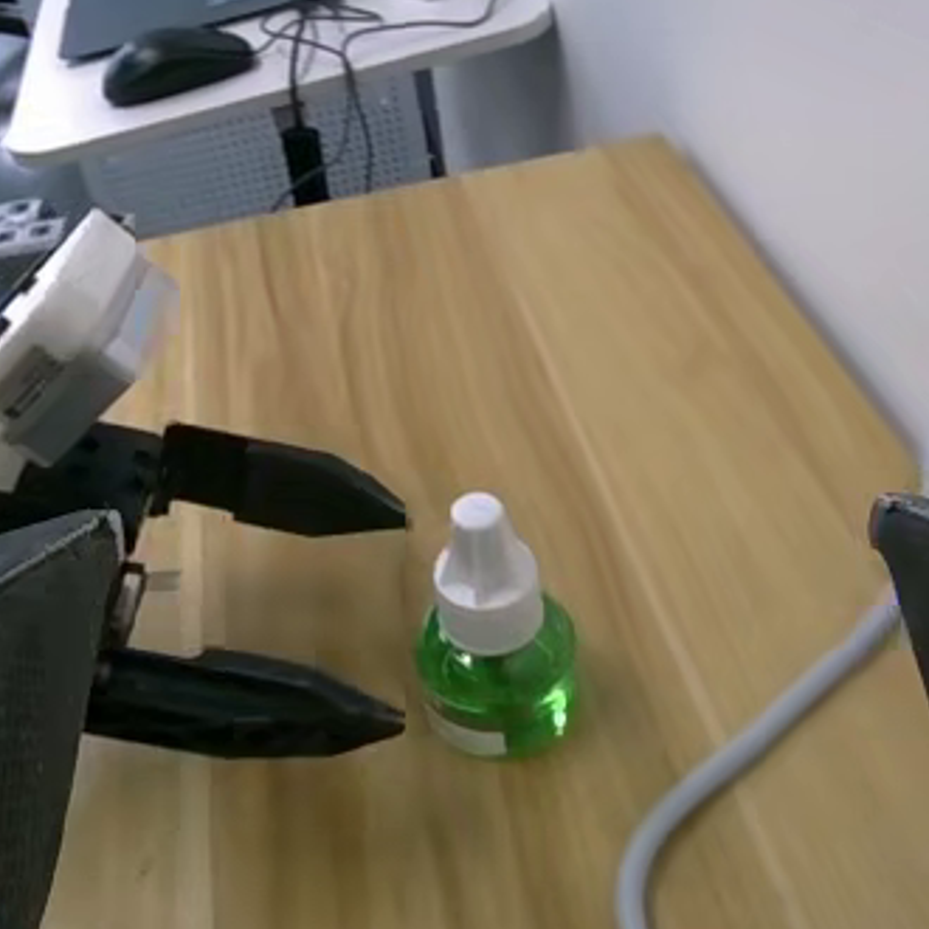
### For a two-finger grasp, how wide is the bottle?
~0.04 m.

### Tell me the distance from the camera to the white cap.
~0.27 m.

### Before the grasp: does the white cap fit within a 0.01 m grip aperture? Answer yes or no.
No.

